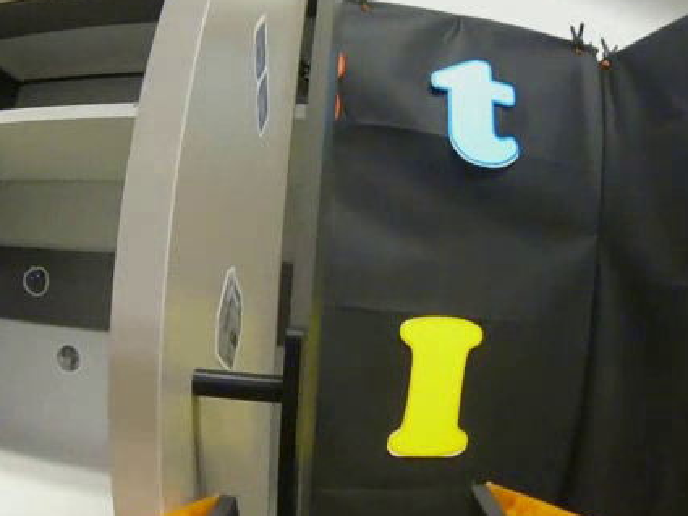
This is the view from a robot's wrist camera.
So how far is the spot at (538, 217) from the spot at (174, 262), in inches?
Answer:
The distance is about 37.8 in.
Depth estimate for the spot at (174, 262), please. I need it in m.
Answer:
Estimated at 0.124 m.
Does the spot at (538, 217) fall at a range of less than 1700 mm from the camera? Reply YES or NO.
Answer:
YES
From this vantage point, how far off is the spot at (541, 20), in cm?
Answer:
111.0 cm, roughly.
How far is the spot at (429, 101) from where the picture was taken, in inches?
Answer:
Roughly 38.8 in from the viewpoint.
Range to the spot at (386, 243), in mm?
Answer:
I'd estimate 954 mm.
